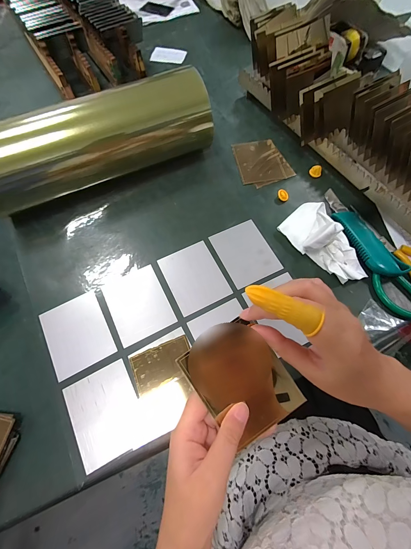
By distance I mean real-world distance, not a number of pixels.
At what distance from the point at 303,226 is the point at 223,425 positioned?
1.000ft

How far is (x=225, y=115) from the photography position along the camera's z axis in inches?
20.44

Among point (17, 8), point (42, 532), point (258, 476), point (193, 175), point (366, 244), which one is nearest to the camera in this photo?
point (258, 476)

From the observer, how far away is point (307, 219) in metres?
0.398

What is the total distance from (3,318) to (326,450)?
0.485m

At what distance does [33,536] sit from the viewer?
840 mm

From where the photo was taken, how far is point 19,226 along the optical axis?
0.421 meters

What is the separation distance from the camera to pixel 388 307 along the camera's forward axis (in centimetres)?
35.5

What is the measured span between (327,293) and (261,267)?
0.173 meters

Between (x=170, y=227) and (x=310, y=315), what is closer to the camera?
(x=310, y=315)

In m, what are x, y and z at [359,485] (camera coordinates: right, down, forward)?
(0.147, 0.200, 0.239)

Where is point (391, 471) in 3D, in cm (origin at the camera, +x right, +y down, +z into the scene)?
(24.9, 26.3, 33.8)

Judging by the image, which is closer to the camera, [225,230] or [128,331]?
[128,331]

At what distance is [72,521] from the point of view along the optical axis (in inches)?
33.46

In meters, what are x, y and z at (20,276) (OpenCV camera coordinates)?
(-0.273, 0.003, 0.379)

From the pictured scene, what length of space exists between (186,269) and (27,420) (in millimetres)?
273

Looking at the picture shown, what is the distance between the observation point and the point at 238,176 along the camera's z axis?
1.486 feet

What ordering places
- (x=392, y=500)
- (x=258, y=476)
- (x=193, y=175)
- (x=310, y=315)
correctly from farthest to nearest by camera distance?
(x=193, y=175)
(x=258, y=476)
(x=392, y=500)
(x=310, y=315)

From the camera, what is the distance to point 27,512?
27.8 centimetres

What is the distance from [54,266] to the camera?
385 millimetres

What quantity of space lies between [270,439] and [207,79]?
0.708 m

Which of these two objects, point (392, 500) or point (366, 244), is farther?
point (366, 244)

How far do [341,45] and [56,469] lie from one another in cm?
81.7
